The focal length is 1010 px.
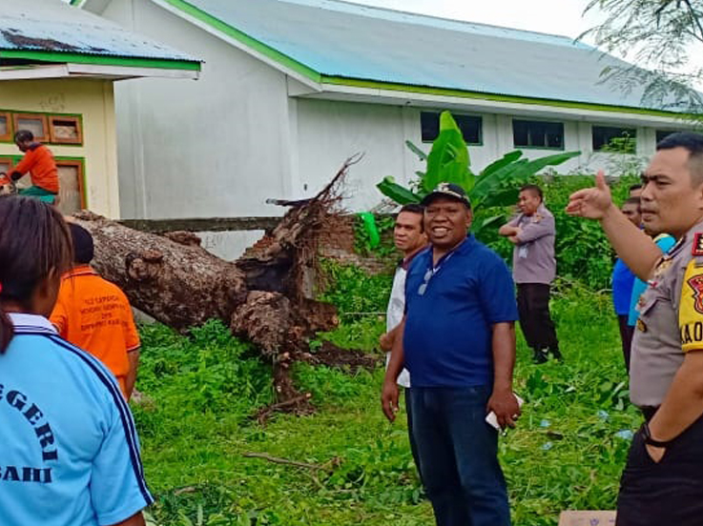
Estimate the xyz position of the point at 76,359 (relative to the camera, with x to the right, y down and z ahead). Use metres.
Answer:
(-0.60, 0.21, 2.17)

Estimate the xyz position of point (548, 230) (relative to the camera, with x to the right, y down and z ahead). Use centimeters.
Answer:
(192, -32, 999)

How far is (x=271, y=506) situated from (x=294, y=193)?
1171cm

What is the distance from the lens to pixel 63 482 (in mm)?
2107

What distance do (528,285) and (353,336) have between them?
3.60 m

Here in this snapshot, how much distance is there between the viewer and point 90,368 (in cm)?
217

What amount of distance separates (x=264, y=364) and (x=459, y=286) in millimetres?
5283

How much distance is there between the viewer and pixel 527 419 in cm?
790

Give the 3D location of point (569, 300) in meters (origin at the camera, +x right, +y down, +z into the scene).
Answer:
(3.03, 0.52, 14.24)

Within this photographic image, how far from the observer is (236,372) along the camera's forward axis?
377 inches

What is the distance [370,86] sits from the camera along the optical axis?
17221 millimetres

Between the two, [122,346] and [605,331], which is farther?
[605,331]

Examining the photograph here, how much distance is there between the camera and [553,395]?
27.8 feet

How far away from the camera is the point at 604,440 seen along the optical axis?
6.79 metres

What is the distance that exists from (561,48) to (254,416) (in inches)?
872

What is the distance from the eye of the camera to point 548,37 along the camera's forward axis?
30155 millimetres

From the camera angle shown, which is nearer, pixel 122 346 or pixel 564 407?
pixel 122 346

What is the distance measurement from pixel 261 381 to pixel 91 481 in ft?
24.8

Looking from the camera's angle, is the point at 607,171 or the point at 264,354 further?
the point at 607,171

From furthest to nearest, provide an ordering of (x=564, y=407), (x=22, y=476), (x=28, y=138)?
(x=28, y=138)
(x=564, y=407)
(x=22, y=476)

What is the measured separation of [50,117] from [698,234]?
45.8 ft

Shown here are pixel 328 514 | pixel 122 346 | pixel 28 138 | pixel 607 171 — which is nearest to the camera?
pixel 122 346

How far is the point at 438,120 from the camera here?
20105 millimetres
